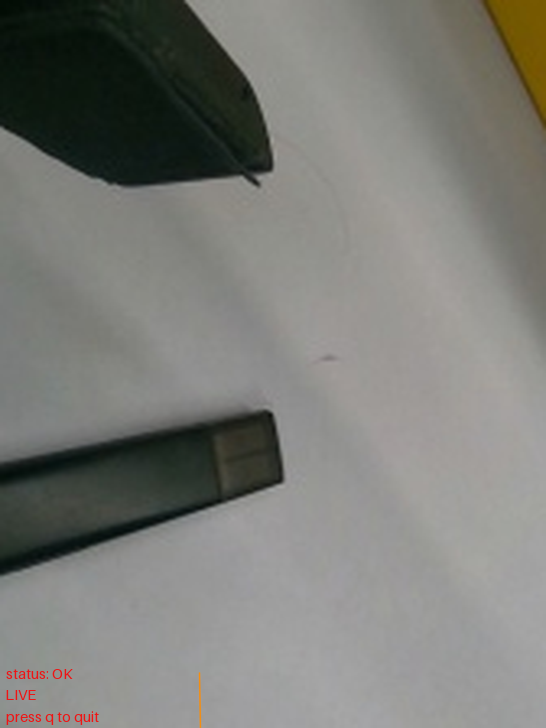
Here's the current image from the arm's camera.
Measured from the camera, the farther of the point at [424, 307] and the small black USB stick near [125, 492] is the point at [424, 307].
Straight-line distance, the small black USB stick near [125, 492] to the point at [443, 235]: 4.2 inches.
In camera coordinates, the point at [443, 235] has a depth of 7.2 inches.
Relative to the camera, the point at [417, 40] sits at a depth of 7.1 inches.
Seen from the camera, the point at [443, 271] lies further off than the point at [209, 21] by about 1.3 inches.
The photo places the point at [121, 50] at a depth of 2.6 inches.
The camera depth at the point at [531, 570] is 7.8 inches.
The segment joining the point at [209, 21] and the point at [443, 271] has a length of 3.2 inches.
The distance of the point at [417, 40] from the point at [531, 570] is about 5.7 inches.
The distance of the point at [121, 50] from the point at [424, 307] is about 5.0 inches.
